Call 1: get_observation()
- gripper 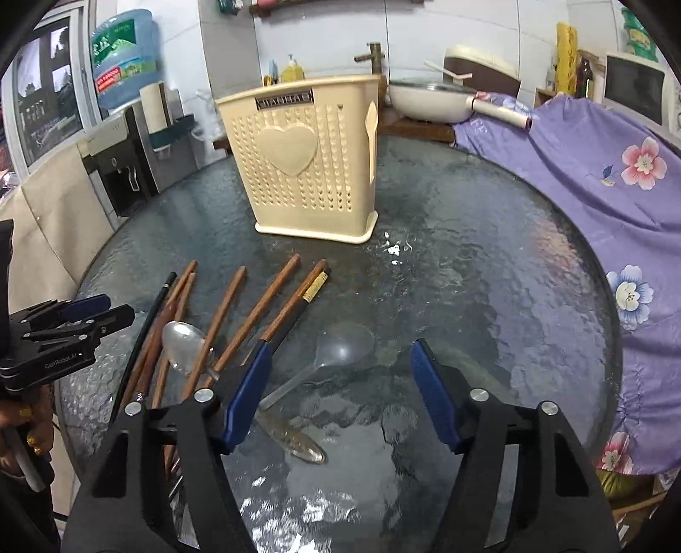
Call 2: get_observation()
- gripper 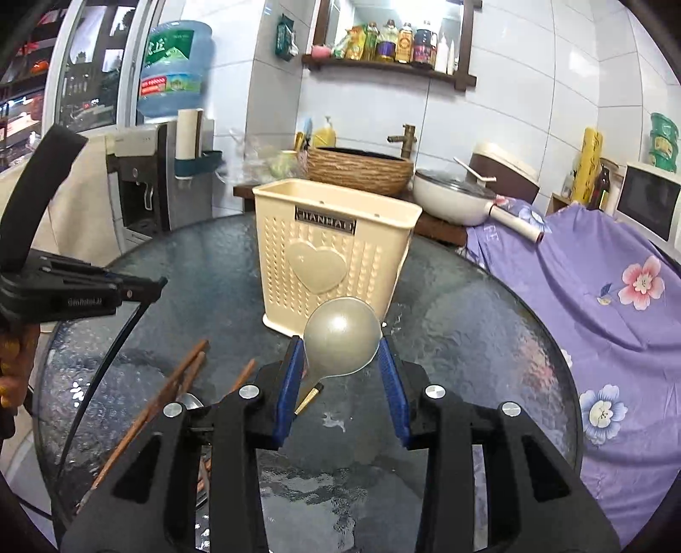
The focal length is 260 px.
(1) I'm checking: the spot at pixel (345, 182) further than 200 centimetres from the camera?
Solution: No
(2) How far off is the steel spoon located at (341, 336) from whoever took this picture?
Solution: 12.9 centimetres
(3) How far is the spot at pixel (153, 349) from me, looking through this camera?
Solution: 22.8 centimetres
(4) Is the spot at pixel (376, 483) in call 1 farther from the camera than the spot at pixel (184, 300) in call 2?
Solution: No
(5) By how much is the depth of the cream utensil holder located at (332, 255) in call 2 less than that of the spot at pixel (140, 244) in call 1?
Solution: 9.9 centimetres
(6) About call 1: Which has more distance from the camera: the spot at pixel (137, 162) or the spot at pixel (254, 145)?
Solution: The spot at pixel (137, 162)
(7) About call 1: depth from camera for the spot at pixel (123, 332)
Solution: 19.7 centimetres
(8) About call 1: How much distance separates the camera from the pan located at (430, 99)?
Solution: 57.6 centimetres
